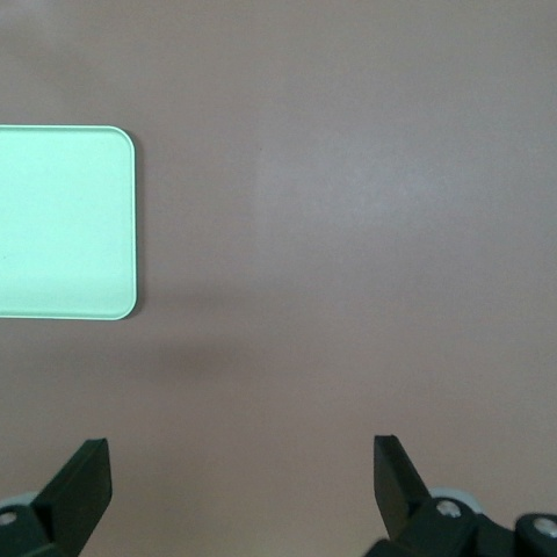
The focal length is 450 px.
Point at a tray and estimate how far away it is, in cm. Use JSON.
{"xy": [17, 214], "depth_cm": 62.3}
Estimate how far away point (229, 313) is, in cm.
63.1
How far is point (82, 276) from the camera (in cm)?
62.9
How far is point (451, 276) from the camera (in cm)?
61.6
